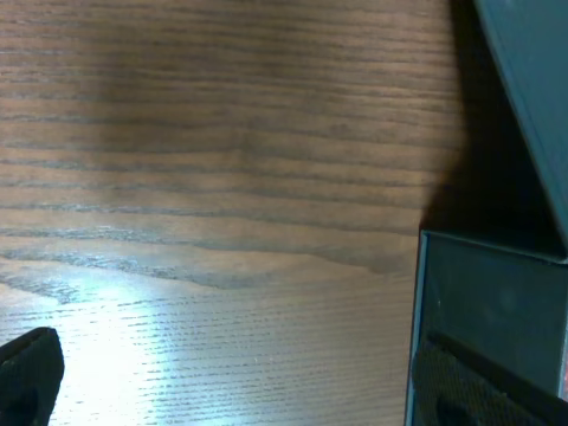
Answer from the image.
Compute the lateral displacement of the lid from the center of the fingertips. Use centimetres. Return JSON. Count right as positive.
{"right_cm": 14.2}
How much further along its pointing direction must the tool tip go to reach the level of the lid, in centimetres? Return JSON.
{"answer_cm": 12.0}
